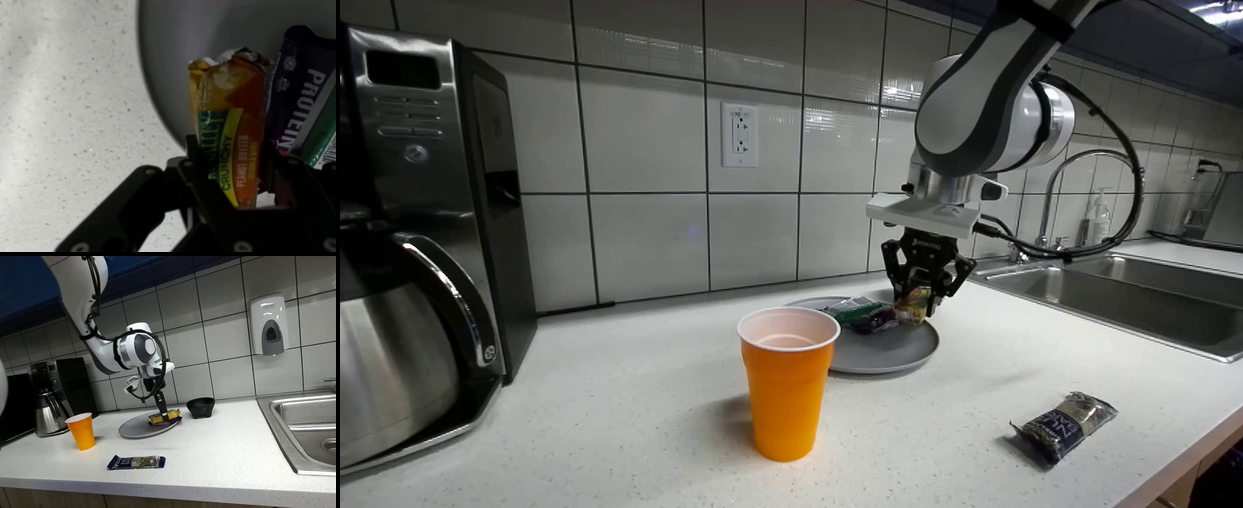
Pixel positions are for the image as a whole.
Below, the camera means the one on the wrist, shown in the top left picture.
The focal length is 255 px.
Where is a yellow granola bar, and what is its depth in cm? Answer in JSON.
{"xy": [233, 129], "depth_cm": 13.8}
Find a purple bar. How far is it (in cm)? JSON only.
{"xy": [299, 88], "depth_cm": 17.1}
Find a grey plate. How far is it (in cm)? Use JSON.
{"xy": [170, 76], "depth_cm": 18.4}
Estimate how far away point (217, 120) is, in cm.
13.6
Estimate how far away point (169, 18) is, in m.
0.168
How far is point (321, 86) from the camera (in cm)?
17.3
